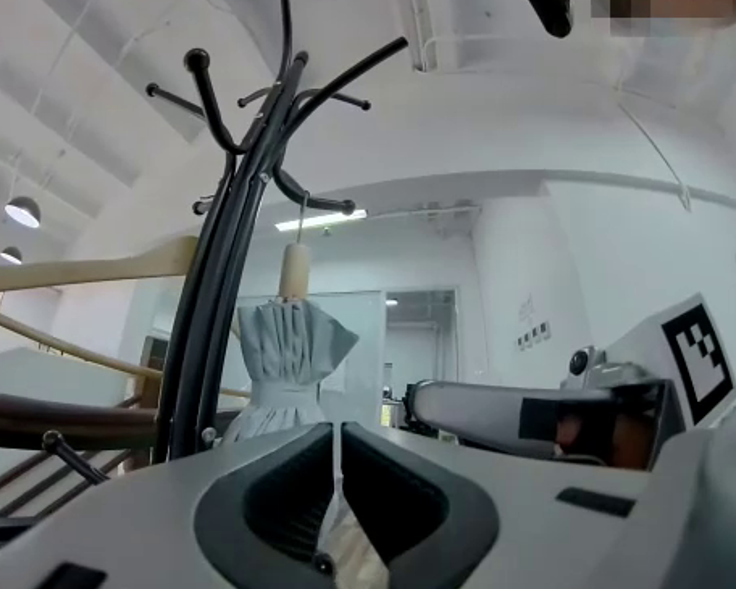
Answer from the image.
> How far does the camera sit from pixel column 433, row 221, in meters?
3.225 m.
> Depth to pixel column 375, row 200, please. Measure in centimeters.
142.7 cm.
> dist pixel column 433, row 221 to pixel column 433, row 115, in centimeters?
188.7 cm.
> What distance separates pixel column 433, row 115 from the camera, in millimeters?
1399 mm.
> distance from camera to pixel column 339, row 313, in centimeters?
313.6 cm.
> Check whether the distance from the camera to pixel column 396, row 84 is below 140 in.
Yes.
